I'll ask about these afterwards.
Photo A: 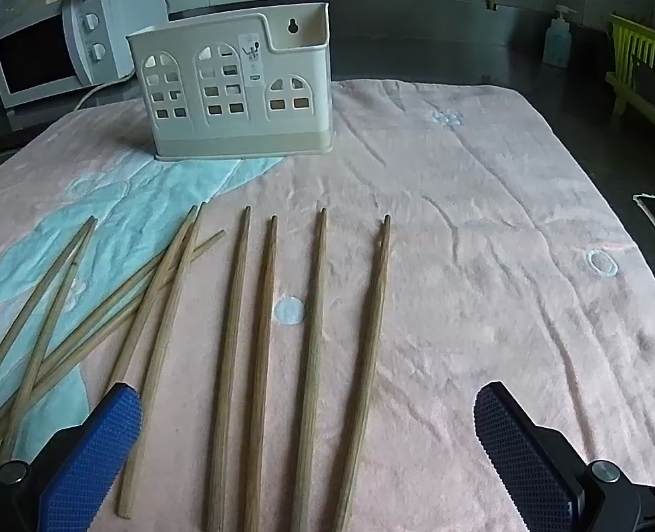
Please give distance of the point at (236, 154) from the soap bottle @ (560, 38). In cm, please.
87.7
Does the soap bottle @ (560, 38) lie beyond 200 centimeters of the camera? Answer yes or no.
no
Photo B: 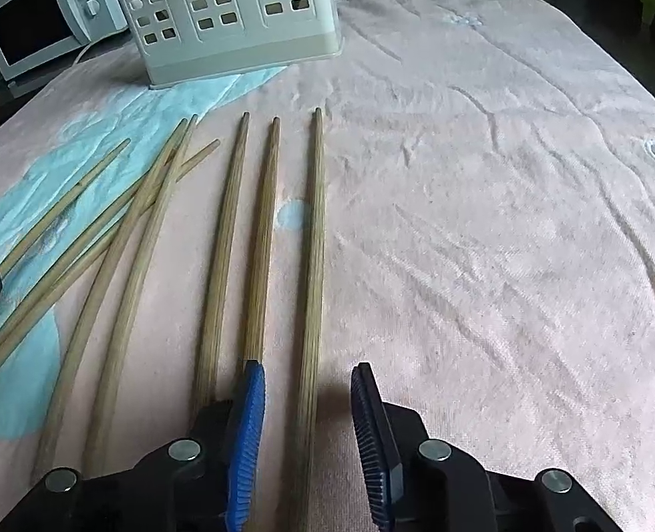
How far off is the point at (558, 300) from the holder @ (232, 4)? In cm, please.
32.3
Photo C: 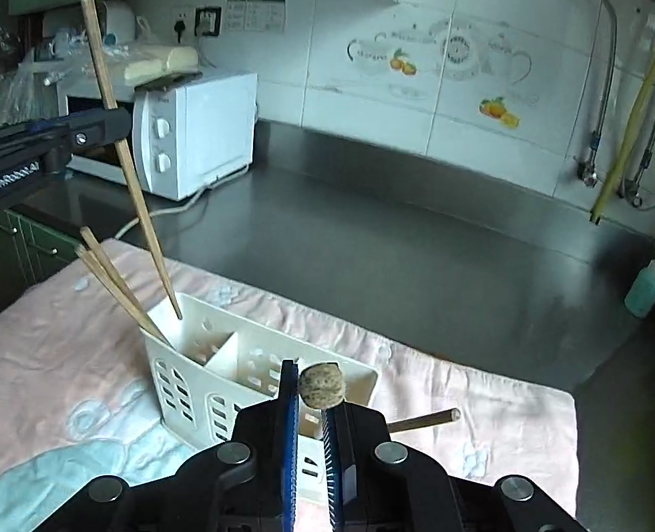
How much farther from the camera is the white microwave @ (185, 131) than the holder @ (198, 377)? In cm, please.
46.1
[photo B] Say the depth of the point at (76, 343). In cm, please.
15.9
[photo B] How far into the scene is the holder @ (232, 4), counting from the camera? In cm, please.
28.8
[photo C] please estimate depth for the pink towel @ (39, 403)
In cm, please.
36.6
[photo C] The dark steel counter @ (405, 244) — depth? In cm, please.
81.9
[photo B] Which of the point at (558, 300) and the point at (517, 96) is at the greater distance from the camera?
point at (517, 96)
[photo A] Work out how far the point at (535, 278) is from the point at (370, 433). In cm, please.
15.6
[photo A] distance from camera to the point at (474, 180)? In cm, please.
34.6
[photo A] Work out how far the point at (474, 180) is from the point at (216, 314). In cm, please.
24.7
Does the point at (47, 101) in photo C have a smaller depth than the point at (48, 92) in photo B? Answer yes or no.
no
